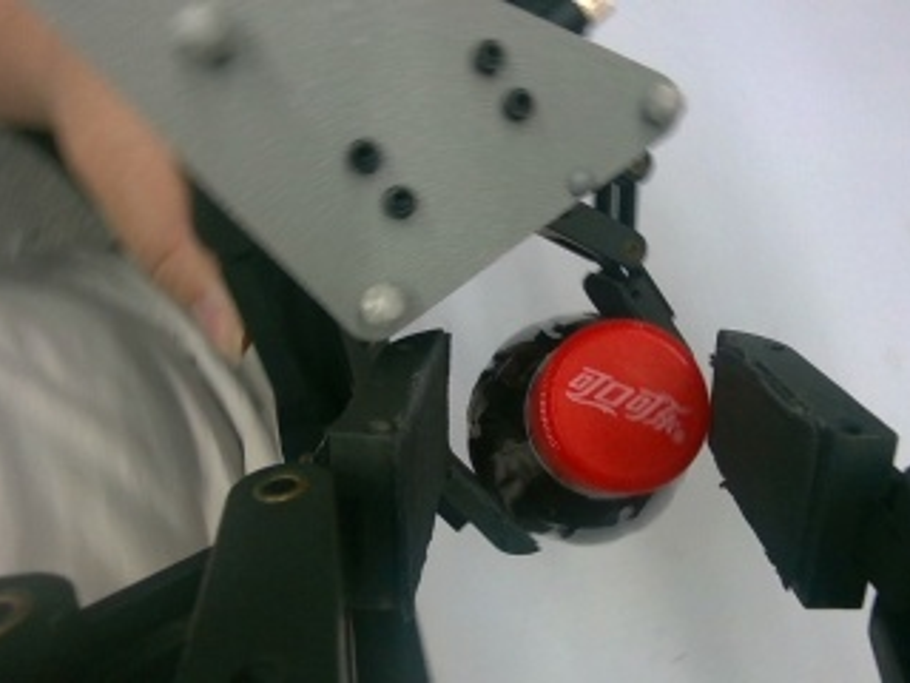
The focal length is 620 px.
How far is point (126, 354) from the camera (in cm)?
31.0
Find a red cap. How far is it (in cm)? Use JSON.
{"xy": [615, 405], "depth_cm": 11.1}
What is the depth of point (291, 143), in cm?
10.1
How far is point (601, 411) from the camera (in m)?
0.111
